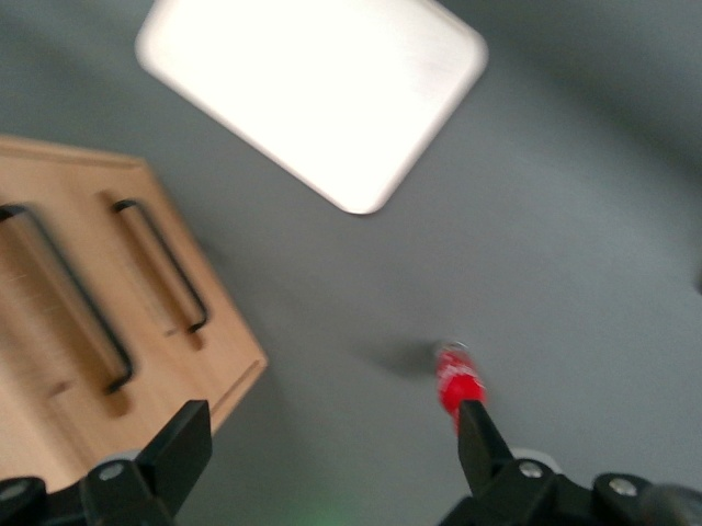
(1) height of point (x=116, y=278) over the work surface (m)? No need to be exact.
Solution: Around 0.19 meters.
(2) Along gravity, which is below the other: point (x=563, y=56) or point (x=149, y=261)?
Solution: Point (x=563, y=56).
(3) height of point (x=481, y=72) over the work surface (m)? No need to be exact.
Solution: Around 0.00 meters.
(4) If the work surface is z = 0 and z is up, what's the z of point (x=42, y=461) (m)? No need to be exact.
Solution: Around 0.35 meters.
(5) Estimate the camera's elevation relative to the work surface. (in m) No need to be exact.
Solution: Around 0.58 meters.
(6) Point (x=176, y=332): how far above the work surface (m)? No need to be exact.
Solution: Around 0.16 meters.
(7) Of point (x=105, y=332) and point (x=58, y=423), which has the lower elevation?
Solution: Point (x=105, y=332).
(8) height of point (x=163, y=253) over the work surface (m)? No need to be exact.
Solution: Around 0.11 meters.
